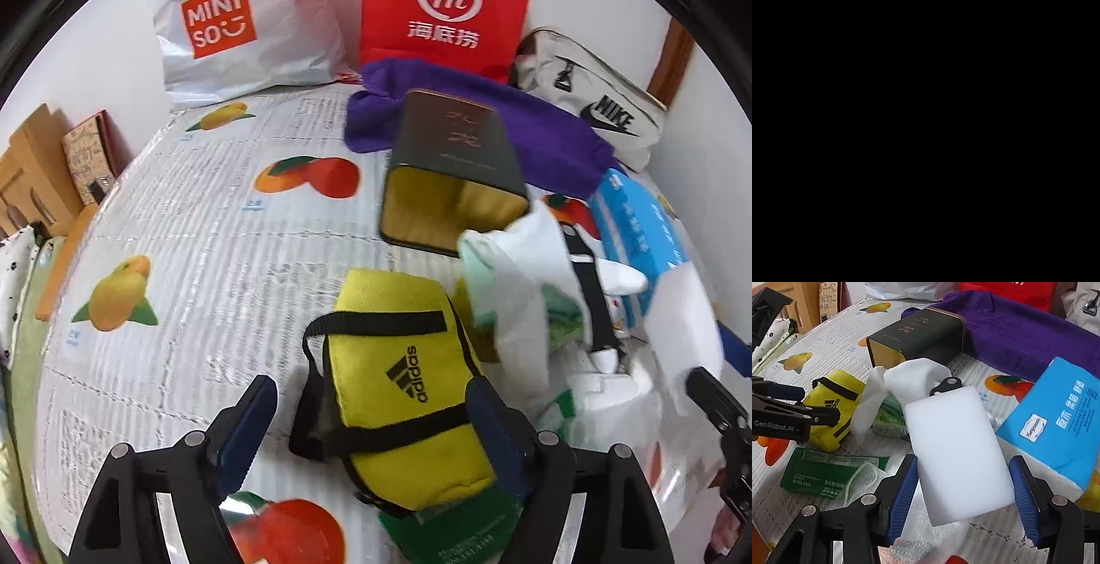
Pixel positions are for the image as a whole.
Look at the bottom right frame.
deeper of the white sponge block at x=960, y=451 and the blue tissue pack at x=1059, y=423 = blue tissue pack
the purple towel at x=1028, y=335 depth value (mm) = 340
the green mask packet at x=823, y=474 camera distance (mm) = 196
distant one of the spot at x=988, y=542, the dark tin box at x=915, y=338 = dark tin box at x=915, y=338
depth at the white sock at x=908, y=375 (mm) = 216
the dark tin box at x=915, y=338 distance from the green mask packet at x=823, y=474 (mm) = 183
